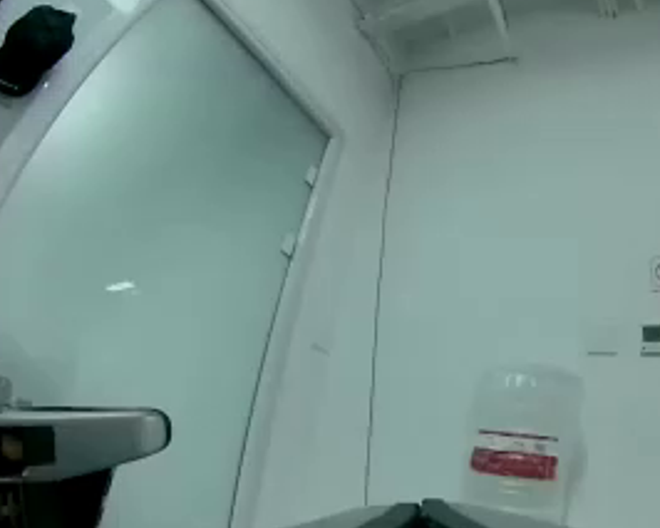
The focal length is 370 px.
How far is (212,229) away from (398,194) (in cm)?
85.9

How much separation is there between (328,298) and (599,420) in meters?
1.089

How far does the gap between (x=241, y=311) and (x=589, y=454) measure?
1.179 meters

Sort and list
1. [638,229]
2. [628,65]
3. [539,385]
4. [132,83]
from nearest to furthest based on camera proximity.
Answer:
[539,385], [638,229], [132,83], [628,65]

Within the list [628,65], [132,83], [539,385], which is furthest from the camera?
[628,65]

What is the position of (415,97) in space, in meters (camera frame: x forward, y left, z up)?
(2.063, -0.459, 0.970)

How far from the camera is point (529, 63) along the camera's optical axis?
168.2cm

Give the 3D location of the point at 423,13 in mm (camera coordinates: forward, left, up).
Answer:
(2061, -495, 1547)

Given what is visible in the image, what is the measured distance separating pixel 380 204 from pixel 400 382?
86.6 centimetres

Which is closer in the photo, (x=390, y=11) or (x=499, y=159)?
(x=499, y=159)

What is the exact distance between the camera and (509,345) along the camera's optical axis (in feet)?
3.521

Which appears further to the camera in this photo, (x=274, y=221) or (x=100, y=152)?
(x=274, y=221)

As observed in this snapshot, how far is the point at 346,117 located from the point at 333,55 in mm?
351

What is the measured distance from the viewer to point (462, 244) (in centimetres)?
137.5

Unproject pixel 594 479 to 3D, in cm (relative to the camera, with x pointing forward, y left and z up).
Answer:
(73.2, -68.7, -57.6)

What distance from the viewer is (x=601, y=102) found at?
4.264 feet

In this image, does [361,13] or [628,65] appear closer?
[628,65]

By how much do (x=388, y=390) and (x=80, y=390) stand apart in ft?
3.091

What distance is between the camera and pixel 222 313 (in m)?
1.245

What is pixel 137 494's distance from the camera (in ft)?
3.015

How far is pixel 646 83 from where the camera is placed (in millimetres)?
1210

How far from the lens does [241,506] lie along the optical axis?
108.8 cm

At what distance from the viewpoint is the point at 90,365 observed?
3.066ft
